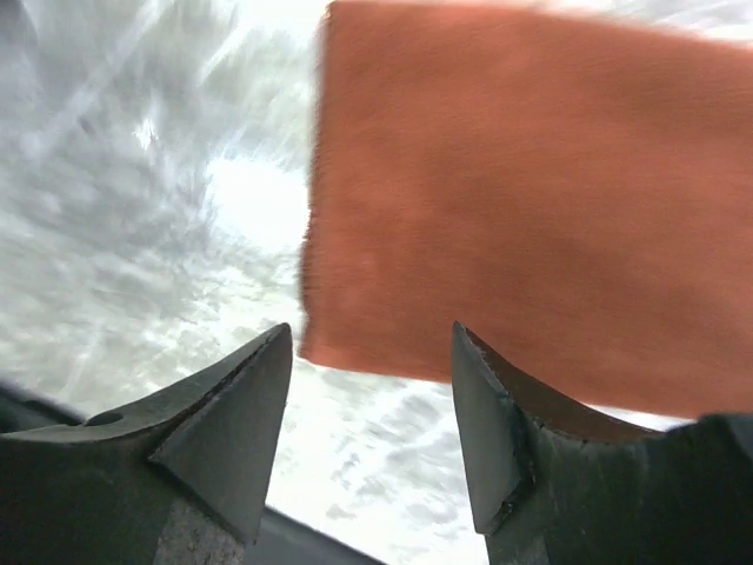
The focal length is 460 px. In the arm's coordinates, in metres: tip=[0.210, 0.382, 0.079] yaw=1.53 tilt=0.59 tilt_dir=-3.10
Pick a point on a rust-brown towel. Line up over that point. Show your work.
Rust-brown towel: pixel (534, 177)
Where the gripper would land: (383, 282)
Error right in the picture ≈ 0.063 m
Error up in the picture ≈ 0.047 m
Picture right, in the arm's axes = (cos(yaw), sin(yaw)) = (cos(1.53), sin(1.53)) = (0.041, 0.999)
Picture up, in the arm's axes = (-sin(yaw), cos(yaw)) = (-0.999, 0.041)
Move = error right * picture right + error up * picture up = 0.063 * (0.041, 0.999) + 0.047 * (-0.999, 0.041) = (-0.044, 0.065) m
Target = tip + move = (0.210, 0.382) + (-0.044, 0.065) = (0.166, 0.447) m
Length of the move = sqrt((-0.044)^2 + 0.065^2) = 0.078 m
Lined up before moving (within 0.02 m)? 0.078 >= 0.02, so no
